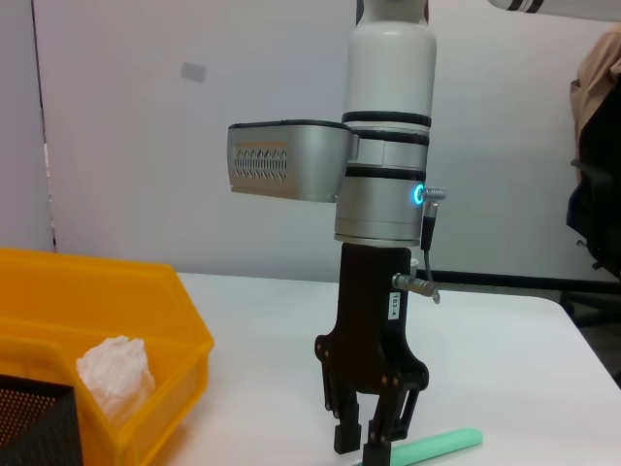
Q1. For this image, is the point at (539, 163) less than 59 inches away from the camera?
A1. nope

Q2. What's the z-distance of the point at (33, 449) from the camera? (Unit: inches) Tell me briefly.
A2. Approximately 10.9 inches.

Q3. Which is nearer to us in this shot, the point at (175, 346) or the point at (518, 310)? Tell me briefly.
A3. The point at (175, 346) is nearer the lens.

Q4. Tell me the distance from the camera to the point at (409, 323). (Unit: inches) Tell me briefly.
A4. It's 25.4 inches away.

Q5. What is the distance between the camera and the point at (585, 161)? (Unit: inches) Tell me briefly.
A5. Looks like 88.5 inches.

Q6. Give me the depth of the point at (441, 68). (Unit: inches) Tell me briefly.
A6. Somewhere near 93.6 inches.

